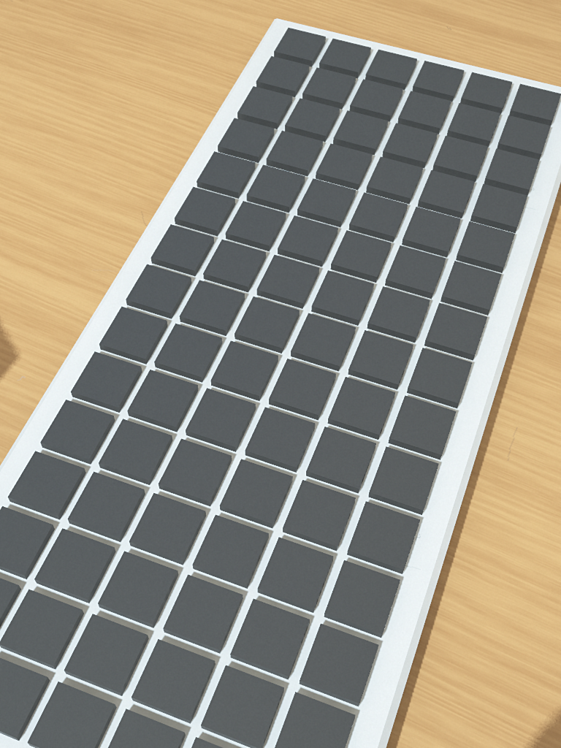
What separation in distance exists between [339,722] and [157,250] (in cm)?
16.4

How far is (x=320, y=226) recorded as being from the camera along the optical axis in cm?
33.5

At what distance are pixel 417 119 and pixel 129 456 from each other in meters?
0.17

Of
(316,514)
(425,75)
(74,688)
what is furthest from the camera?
(425,75)

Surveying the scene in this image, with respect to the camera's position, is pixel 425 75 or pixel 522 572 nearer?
pixel 522 572

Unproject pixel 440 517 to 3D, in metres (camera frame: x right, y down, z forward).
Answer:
(0.045, 0.041, 0.277)

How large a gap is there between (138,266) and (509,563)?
0.15 meters

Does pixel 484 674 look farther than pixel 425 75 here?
No

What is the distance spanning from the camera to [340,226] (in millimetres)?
338

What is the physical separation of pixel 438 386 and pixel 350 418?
0.03 m

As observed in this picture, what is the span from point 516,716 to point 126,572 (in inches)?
4.36

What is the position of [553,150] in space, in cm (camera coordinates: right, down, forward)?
(10.0, -8.2, 36.0)

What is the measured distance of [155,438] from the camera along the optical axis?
28.8 centimetres

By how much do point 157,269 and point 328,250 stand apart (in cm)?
5.8

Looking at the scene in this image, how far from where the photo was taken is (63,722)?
0.24 metres

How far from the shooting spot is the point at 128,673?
0.818 ft

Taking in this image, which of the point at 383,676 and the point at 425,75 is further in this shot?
the point at 425,75

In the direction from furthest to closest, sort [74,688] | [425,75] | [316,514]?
[425,75] → [316,514] → [74,688]

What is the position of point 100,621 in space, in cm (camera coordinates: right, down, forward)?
(-4.7, 6.5, 25.7)

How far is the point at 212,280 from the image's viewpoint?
12.77 inches

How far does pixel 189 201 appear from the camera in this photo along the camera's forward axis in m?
0.34

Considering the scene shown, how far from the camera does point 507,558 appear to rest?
28.5 centimetres

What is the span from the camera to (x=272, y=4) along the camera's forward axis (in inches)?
16.95
